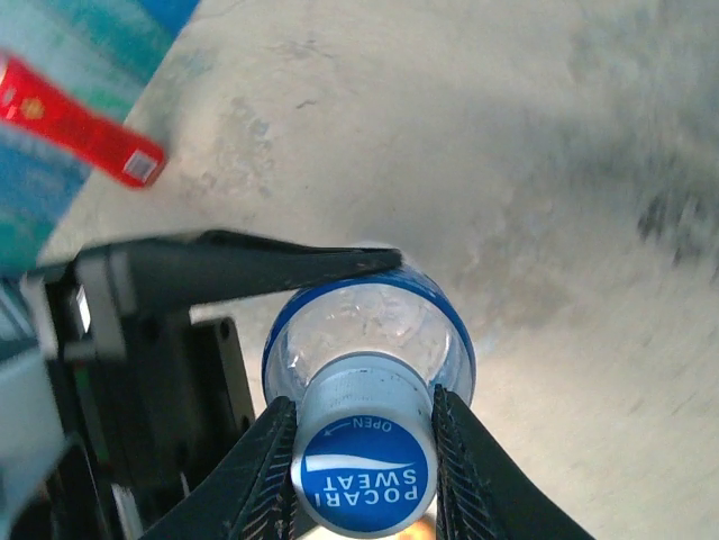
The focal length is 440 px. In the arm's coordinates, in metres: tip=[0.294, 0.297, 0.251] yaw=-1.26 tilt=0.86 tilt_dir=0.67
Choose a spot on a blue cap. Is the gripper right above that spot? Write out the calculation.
Blue cap: pixel (362, 478)
Going straight down, the gripper lands at: (500, 409)
Gap right in the picture ≈ 0.006 m (measured in the arm's xy plane; from this camera angle, the point appears left of the landing spot)
Gap up in the picture ≈ -0.010 m
Picture right, in the arm's axes = (cos(yaw), sin(yaw)) = (cos(-1.26), sin(-1.26)) = (0.306, -0.952)
Picture up, in the arm's axes = (-sin(yaw), cos(yaw)) = (0.952, 0.306)
Move = gap right × picture right + gap up × picture up = 0.006 × (0.306, -0.952) + (-0.010) × (0.952, 0.306) = (-0.008, -0.009) m
Goal = tip + move = (0.294, 0.297) + (-0.008, -0.009) = (0.286, 0.288) m
Distance to move = √((-0.008)² + (-0.009)²) = 0.012 m
Lined up (within 0.02 m)? 0.012 < 0.02, so yes
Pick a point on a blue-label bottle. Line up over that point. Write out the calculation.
Blue-label bottle: pixel (371, 338)
Going straight down, the gripper lands at: (500, 409)
Gap right in the picture ≈ -0.008 m
Gap up in the picture ≈ 0.021 m
Picture right, in the arm's axes = (cos(yaw), sin(yaw)) = (cos(-1.26), sin(-1.26)) = (0.306, -0.952)
Picture up, in the arm's axes = (-sin(yaw), cos(yaw)) = (0.952, 0.306)
Move = gap right × picture right + gap up × picture up = -0.008 × (0.306, -0.952) + 0.021 × (0.952, 0.306) = (0.018, 0.014) m
Goal = tip + move = (0.294, 0.297) + (0.018, 0.014) = (0.312, 0.311) m
Distance to move = √(0.018² + 0.014²) = 0.023 m
Already lined up (within 0.02 m)? 0.023 ≥ 0.02, so no
